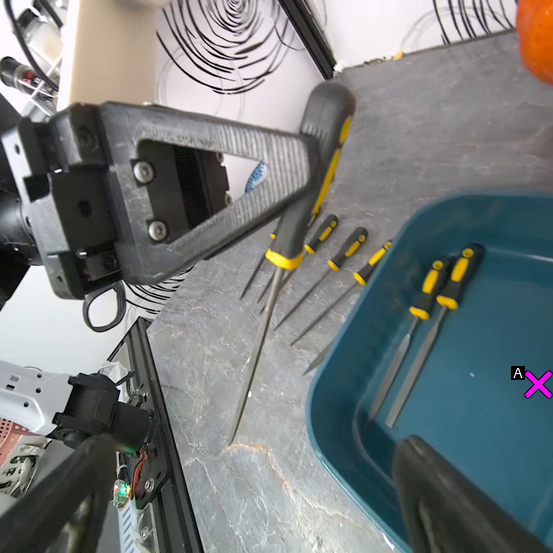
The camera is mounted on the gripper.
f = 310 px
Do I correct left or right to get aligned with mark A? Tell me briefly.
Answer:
Confirmed: right.
